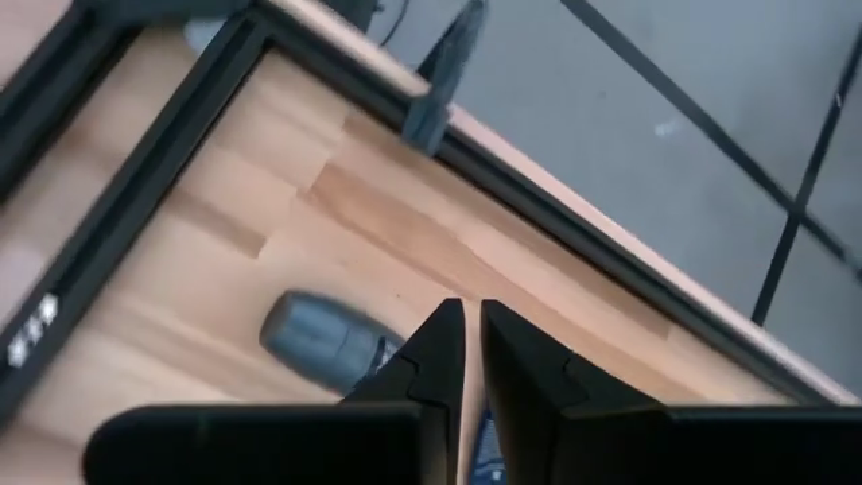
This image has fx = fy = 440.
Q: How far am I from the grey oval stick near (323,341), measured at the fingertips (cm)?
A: I estimate 12.6 centimeters.
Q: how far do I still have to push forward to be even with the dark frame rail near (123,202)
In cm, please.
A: About 10.4 centimeters along the axis.
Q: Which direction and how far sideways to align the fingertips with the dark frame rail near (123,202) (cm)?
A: That's 15.9 centimeters to the left.
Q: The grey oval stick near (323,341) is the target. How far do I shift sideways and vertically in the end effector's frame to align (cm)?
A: Shift 6.5 centimeters to the left and 6.2 centimeters down.
